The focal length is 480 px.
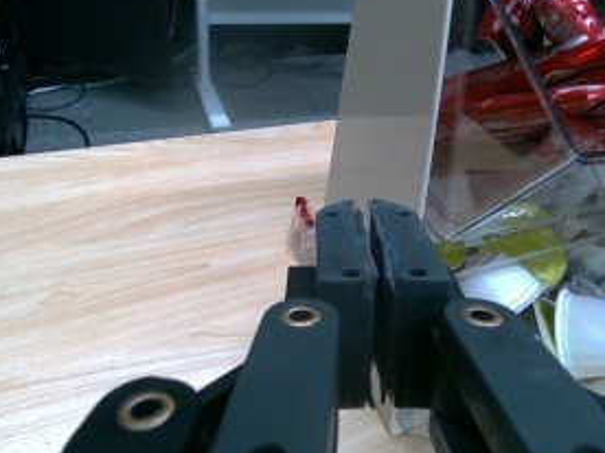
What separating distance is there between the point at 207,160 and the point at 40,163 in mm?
144

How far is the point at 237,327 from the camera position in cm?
32.0

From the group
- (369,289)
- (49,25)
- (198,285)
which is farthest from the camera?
(49,25)

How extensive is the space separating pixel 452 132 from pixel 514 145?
32mm

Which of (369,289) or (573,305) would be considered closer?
(369,289)

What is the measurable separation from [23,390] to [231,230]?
175 millimetres

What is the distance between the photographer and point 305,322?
71 millimetres

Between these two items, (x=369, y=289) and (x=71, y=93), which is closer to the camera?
(x=369, y=289)

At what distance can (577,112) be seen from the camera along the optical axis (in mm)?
139

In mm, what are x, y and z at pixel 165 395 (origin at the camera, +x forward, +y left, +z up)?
(59, 17, -21)

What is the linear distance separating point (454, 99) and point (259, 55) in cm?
206.5

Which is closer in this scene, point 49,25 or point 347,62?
point 347,62

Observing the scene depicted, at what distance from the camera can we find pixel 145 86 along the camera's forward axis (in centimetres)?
180.1

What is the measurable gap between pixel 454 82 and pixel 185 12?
5.908 ft

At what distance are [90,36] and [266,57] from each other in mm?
775

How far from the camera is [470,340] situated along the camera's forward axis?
0.217 feet

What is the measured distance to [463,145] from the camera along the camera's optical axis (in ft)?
0.626

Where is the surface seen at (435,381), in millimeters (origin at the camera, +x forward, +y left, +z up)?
(81, -23, -26)

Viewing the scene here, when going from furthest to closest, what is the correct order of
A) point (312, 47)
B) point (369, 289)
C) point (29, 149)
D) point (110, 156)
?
1. point (312, 47)
2. point (29, 149)
3. point (110, 156)
4. point (369, 289)

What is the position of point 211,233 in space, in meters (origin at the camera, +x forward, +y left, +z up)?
(0.381, 0.072, -0.005)

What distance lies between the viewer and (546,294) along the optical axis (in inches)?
10.27

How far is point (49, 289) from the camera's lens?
324 mm

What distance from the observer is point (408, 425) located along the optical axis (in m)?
0.277
